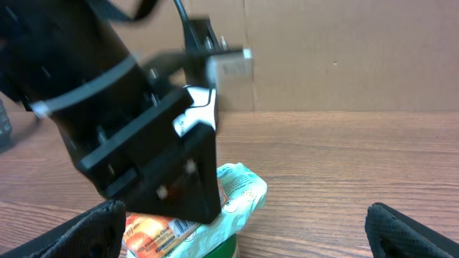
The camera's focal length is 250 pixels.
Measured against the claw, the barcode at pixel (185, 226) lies left.
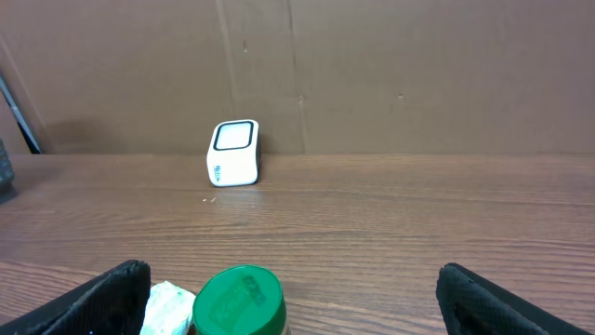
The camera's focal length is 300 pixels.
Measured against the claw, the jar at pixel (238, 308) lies left.
